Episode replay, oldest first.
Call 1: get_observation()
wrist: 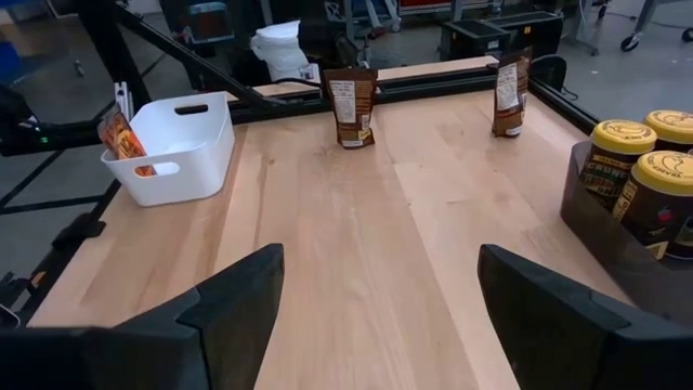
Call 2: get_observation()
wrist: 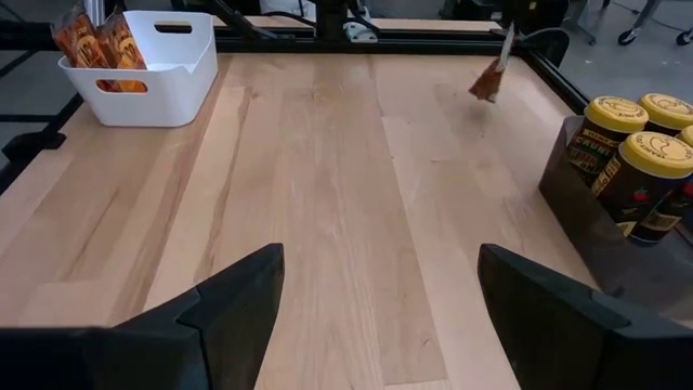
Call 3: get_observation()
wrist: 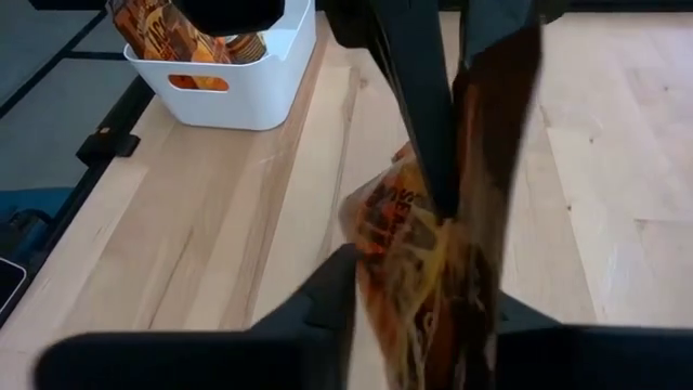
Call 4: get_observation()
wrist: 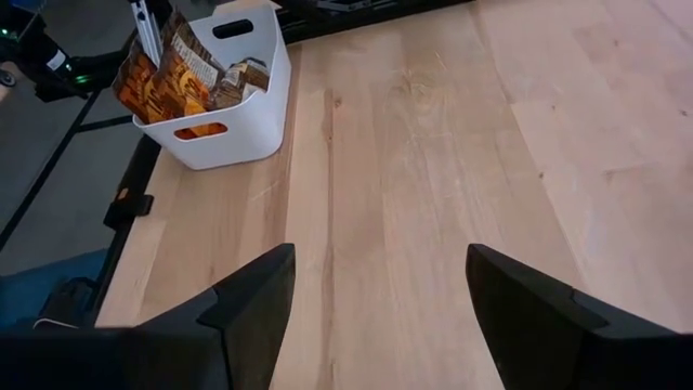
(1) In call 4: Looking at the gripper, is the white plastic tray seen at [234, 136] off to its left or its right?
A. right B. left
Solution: B
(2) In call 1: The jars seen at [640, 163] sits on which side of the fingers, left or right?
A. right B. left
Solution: A
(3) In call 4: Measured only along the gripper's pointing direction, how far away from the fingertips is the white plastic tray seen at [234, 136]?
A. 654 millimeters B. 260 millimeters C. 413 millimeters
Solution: B
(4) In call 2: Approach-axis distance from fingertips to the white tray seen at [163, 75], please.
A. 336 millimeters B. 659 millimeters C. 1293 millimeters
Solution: A
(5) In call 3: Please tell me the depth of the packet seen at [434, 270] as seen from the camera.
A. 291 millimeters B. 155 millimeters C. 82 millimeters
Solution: C
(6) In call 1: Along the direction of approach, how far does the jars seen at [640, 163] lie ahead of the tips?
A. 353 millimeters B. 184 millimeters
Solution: B
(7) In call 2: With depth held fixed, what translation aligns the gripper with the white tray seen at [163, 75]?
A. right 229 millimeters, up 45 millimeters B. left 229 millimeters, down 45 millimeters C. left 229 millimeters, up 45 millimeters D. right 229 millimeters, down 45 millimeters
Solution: C
